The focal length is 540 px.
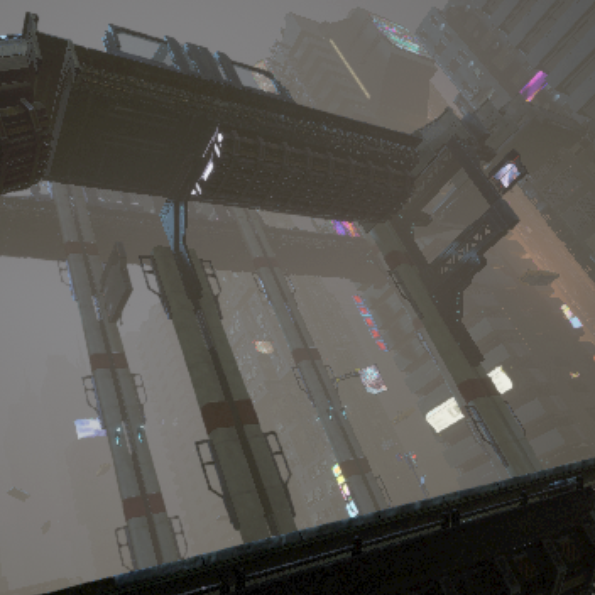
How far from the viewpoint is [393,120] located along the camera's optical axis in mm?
77045

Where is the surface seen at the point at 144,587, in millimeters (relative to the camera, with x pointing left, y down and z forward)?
(1740, 3287, 5637)

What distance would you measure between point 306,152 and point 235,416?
1231cm

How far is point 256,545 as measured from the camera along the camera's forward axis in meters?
5.51

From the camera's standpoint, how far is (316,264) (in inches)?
2253

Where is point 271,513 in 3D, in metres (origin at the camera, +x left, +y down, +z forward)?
(0.99, 7.59, 18.37)

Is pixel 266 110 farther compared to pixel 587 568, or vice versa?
pixel 266 110

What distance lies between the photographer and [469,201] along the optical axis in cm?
5275

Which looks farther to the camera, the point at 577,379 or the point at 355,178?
the point at 577,379

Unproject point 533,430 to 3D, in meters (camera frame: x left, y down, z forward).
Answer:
(-21.68, 12.76, 53.77)

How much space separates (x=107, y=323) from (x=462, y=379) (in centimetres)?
2090

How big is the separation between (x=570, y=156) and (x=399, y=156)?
30472mm

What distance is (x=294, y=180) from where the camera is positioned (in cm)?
2556

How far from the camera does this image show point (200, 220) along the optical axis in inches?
1809

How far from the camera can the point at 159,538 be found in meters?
25.9

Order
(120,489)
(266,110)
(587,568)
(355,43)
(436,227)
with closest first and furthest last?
(587,568) → (266,110) → (120,489) → (436,227) → (355,43)

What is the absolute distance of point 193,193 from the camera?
954 inches

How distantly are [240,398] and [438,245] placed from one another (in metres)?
46.3

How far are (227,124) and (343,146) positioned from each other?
6.30 meters

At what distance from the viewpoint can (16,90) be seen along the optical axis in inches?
682

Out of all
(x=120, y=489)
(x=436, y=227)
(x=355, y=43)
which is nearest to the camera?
(x=120, y=489)

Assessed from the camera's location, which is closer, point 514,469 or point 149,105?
point 149,105

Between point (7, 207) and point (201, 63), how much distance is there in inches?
830
